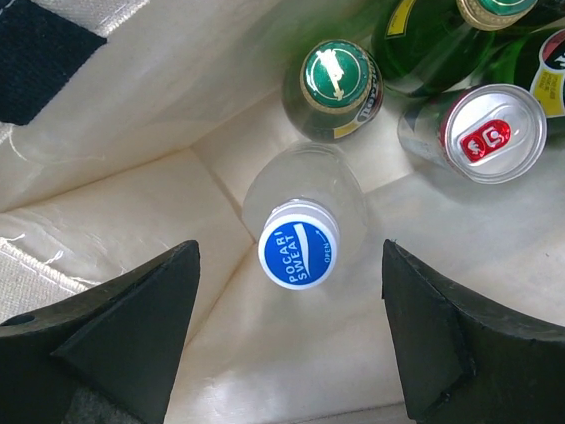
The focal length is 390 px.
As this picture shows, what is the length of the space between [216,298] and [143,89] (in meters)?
0.15

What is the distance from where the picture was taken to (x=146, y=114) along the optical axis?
0.570 ft

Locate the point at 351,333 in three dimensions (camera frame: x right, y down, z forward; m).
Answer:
(0.029, 0.051, 0.166)

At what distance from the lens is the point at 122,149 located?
19.3cm

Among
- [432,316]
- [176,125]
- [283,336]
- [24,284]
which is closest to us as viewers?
[432,316]

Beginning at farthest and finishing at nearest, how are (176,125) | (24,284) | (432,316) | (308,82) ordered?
(176,125) → (308,82) → (24,284) → (432,316)

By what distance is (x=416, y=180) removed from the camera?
312mm

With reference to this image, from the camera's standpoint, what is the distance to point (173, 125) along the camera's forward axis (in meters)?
0.25

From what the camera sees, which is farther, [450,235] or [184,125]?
[184,125]

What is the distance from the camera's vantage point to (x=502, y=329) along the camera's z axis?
6.4 centimetres

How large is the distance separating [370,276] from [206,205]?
12.8 cm

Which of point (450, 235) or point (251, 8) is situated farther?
point (450, 235)

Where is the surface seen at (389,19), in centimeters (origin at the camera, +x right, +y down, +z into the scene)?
(6.2, -11.2, 22.1)

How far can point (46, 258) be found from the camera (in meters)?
0.14

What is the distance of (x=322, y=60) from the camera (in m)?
0.15

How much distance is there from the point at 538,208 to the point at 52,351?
22.1 cm

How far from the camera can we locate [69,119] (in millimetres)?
132

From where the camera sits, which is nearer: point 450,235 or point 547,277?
point 547,277

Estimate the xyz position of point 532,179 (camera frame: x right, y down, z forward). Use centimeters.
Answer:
(15.2, -2.0, 22.9)

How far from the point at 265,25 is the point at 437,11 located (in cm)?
8.2

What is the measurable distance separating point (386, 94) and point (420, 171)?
6.9cm

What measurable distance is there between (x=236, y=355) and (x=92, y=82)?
0.13 metres

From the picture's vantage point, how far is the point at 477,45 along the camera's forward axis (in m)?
0.19
